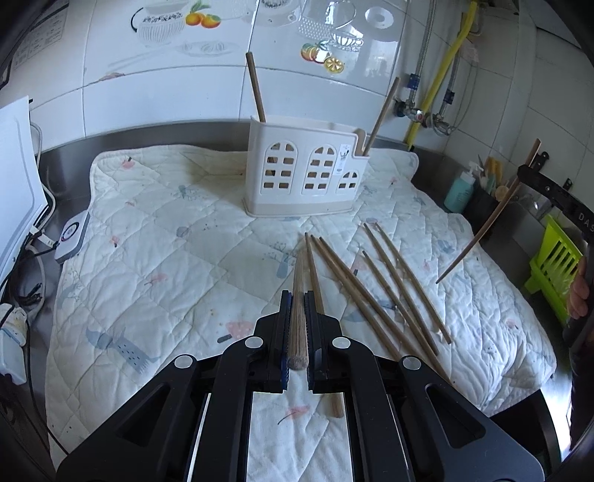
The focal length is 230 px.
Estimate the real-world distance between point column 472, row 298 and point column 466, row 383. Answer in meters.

0.157 metres

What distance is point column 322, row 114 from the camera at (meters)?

0.440 metres

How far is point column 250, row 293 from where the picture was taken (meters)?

0.235 metres

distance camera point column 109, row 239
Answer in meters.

0.241 metres

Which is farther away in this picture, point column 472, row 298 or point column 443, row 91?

Point column 443, row 91

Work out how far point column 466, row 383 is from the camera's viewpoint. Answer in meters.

0.171 metres

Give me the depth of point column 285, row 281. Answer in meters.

0.257 metres

